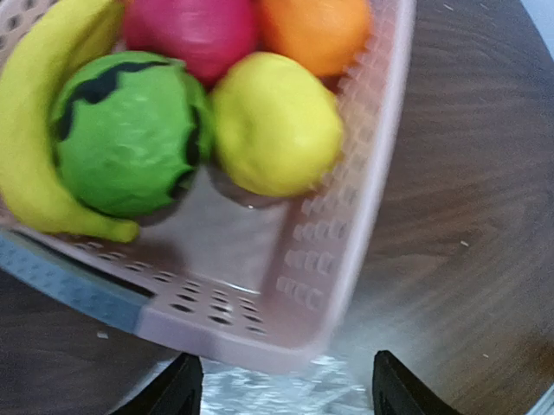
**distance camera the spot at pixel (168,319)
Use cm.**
8.3 centimeters

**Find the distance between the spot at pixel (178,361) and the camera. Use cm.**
8.1 centimeters

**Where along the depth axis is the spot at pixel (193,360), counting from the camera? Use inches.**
3.5 inches

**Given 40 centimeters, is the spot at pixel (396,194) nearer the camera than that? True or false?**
true

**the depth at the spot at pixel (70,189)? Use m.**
0.096 meters

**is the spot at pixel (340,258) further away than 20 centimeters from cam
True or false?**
false

